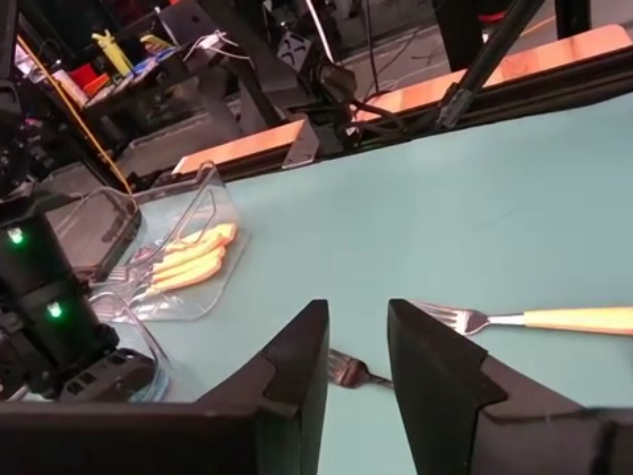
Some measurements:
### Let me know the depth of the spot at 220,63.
About 2.105m.

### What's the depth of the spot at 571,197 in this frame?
Somewhere near 0.372m.

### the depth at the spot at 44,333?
The spot at 44,333 sits about 0.286m away.

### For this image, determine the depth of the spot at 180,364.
0.442m from the camera.

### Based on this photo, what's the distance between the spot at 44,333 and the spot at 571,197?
About 0.429m, straight-line.

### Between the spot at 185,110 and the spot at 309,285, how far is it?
That's roughly 3.689m.

